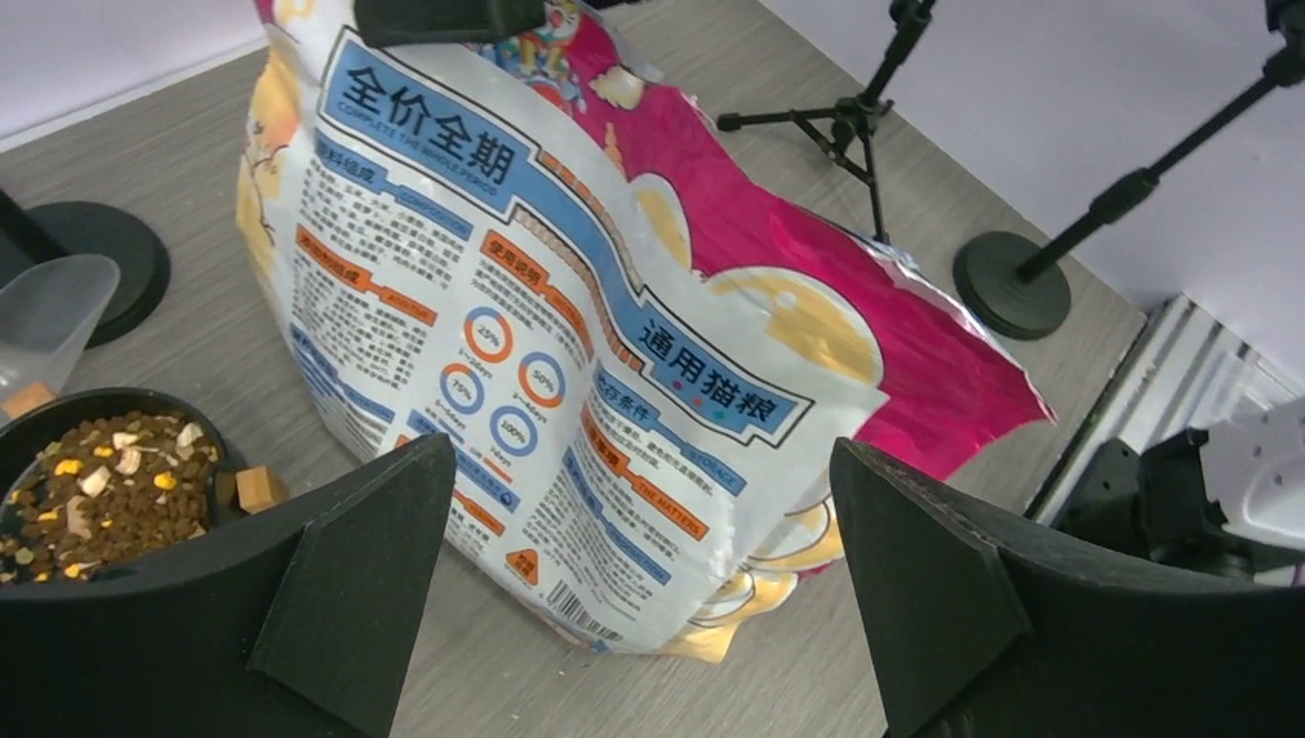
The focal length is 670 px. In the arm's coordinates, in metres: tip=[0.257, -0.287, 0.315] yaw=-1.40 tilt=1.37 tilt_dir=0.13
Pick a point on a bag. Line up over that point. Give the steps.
Bag: pixel (554, 299)
Where the gripper would land: (569, 594)
Offset right in the picture ≈ -0.019 m
Offset up in the picture ≈ 0.089 m
Picture right, in the arm's axes = (cos(yaw), sin(yaw)) = (cos(-1.40), sin(-1.40)) = (0.170, -0.985)
Picture up, in the arm's axes = (-sin(yaw), cos(yaw)) = (0.985, 0.170)
Move = offset right × picture right + offset up × picture up = -0.019 × (0.170, -0.985) + 0.089 × (0.985, 0.170) = (0.084, 0.034) m
New position = tip + move = (0.257, -0.287) + (0.084, 0.034) = (0.341, -0.253) m
Distance to move = √(0.084² + 0.034²) = 0.091 m
Already lined up (within 0.02 m)? 0.091 ≥ 0.02, so no
